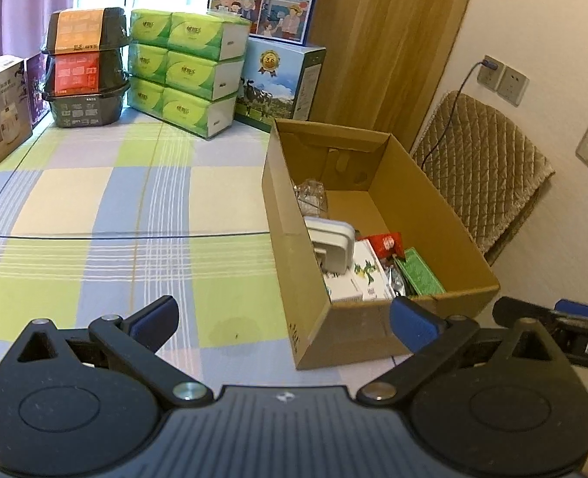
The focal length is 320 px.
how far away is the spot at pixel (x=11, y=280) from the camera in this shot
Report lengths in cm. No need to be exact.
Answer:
30 cm
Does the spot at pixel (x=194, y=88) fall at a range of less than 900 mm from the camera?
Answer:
Yes
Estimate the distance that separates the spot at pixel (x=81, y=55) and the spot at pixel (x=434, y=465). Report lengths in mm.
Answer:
720 mm
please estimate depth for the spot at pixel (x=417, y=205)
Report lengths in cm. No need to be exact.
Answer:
46 cm
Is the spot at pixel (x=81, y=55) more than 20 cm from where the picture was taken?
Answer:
Yes
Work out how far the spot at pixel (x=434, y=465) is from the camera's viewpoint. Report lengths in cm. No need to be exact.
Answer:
4 cm
